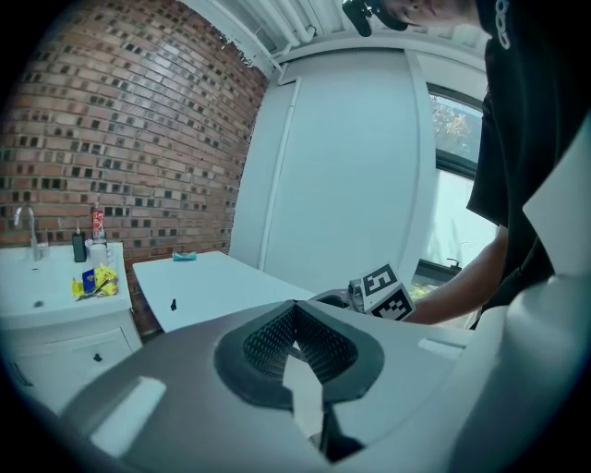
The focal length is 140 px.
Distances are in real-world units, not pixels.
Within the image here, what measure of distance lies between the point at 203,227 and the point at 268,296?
2.495 ft

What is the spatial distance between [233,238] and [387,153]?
1351mm

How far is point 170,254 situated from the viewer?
30.09 inches

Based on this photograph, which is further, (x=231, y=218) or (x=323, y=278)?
(x=231, y=218)

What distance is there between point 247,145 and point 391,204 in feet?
4.098

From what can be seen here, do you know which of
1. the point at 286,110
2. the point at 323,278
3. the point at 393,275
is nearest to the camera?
the point at 393,275

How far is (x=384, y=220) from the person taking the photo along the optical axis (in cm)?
70.1

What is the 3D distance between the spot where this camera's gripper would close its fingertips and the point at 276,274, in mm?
956

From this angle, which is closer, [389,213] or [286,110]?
[389,213]

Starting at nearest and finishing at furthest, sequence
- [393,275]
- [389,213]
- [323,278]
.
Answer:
[393,275] → [389,213] → [323,278]

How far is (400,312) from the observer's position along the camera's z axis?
6.07 inches

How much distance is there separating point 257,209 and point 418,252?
112.5cm

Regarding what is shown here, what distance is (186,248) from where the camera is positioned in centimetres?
86.8

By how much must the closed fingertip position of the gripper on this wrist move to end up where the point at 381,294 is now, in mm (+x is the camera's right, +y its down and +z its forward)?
(110, 29, 52)

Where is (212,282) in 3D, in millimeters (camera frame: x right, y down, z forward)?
(-392, 235, 593)

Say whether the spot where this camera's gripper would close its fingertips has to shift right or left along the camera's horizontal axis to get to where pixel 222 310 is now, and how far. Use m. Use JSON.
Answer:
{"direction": "left", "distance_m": 0.273}

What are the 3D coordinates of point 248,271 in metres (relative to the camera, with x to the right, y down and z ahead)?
(-0.282, 0.234, 0.821)

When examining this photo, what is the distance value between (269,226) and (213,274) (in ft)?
1.679

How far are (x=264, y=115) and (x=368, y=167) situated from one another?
1078 millimetres

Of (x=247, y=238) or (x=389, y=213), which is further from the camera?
(x=247, y=238)

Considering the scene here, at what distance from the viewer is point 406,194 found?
63.9 cm

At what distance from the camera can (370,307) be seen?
0.157 m

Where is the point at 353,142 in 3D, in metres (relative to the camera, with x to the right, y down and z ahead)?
(0.372, -0.576, 0.756)

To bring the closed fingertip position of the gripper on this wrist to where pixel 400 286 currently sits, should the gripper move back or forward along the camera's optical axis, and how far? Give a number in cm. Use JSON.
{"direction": "forward", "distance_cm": 4.1}

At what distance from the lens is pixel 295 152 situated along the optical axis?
0.934 m

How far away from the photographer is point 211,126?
78.1 cm

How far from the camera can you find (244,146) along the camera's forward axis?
3.602 ft
